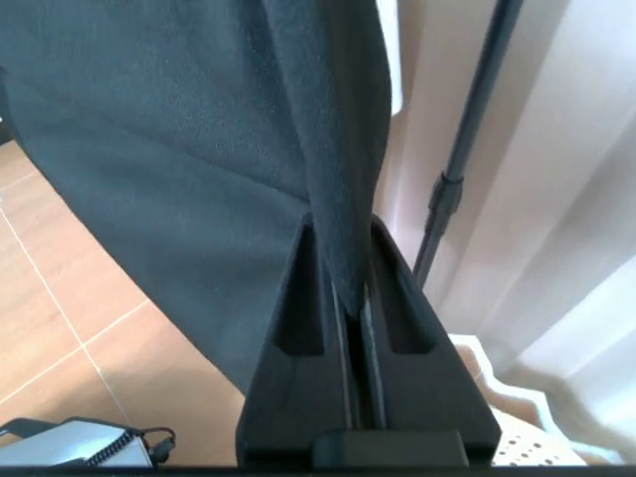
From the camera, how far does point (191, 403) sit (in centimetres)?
108.5

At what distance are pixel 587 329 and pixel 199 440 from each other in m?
0.909

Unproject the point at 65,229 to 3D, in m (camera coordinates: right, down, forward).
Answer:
(-0.848, -0.029, 1.402)

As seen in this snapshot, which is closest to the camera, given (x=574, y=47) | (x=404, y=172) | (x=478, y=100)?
(x=478, y=100)

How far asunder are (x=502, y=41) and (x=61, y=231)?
57.87 inches

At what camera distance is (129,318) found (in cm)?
121.4

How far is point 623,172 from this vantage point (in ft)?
2.033

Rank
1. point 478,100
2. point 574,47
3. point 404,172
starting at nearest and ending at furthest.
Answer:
point 478,100 → point 574,47 → point 404,172

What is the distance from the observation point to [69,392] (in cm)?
108.2

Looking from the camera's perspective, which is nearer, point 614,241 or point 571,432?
point 614,241

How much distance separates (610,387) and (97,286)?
4.424ft

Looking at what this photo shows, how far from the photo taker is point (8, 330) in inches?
46.45

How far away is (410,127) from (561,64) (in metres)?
0.332

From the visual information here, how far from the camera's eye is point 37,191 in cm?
151.1

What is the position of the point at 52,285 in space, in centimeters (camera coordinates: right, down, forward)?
(-81.2, 14.4, 127.3)

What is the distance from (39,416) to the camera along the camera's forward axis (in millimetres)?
1043

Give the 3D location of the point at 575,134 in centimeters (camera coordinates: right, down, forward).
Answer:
(39.3, -15.9, 65.2)

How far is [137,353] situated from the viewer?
45.41 inches

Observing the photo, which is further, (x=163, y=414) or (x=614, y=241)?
(x=163, y=414)

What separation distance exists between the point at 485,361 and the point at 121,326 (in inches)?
39.74

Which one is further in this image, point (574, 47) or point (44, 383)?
point (44, 383)

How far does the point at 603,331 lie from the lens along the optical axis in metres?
0.829

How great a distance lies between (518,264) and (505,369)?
1.307 feet
